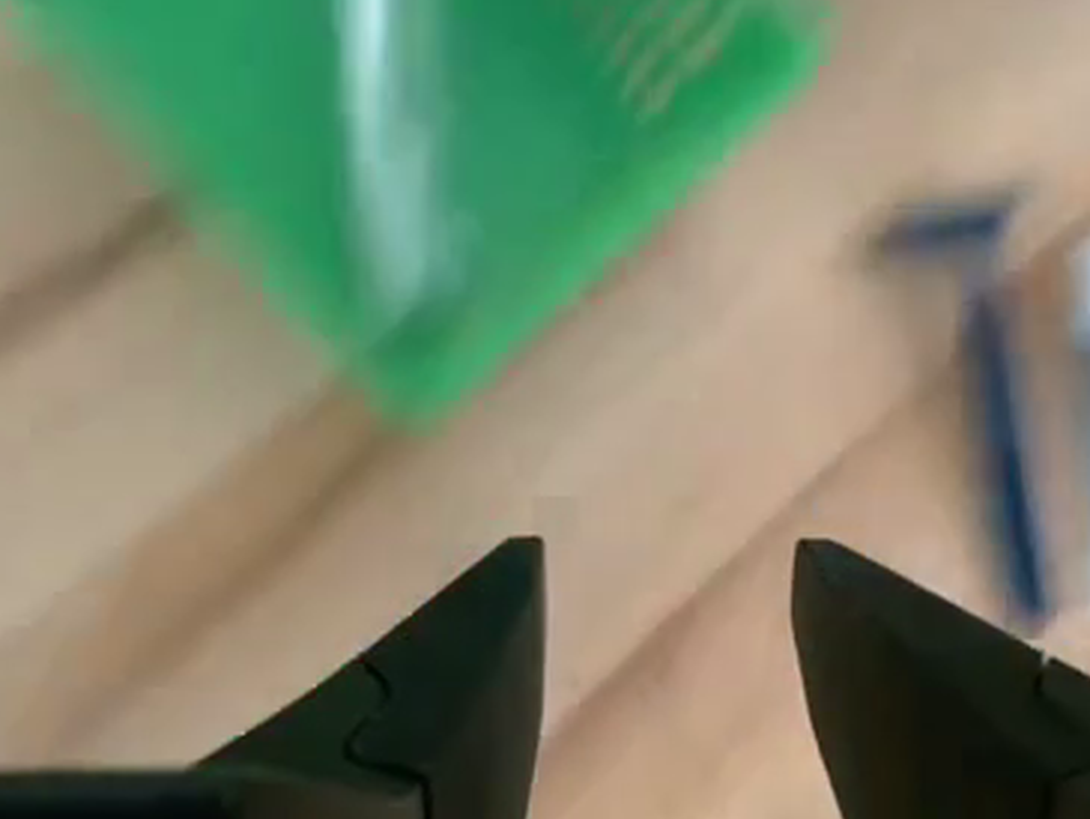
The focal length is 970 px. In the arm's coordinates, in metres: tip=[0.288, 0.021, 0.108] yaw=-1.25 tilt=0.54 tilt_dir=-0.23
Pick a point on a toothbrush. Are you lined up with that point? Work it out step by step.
Toothbrush: pixel (374, 85)
Going straight down, the gripper lands at: (481, 557)
Error right in the picture ≈ -0.027 m
Error up in the picture ≈ 0.106 m
Picture right, in the arm's axes = (cos(yaw), sin(yaw)) = (cos(-1.25), sin(-1.25)) = (0.315, -0.949)
Picture up, in the arm's axes = (-sin(yaw), cos(yaw)) = (0.949, 0.315)
Move = error right · picture right + error up · picture up = -0.027 · (0.315, -0.949) + 0.106 · (0.949, 0.315) = (0.092, 0.059) m
Goal = tip + move = (0.288, 0.021) + (0.092, 0.059) = (0.380, 0.080) m
Length of the move = √(0.092² + 0.059²) = 0.109 m
Lined up (within 0.02 m)? 0.109 ≥ 0.02, so no
